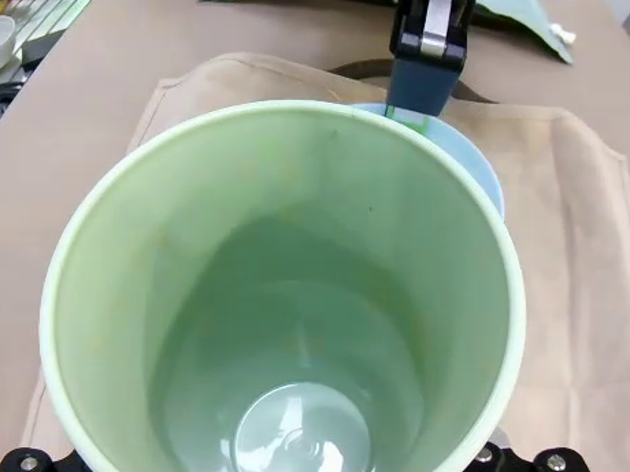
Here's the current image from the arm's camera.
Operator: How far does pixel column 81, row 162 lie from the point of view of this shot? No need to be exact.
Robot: around 31 cm
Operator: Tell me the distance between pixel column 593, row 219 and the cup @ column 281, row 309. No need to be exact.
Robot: around 23 cm
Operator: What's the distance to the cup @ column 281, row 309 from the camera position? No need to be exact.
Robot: around 17 cm
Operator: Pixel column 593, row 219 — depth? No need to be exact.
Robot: around 29 cm
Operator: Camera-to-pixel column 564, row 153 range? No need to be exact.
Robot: around 31 cm
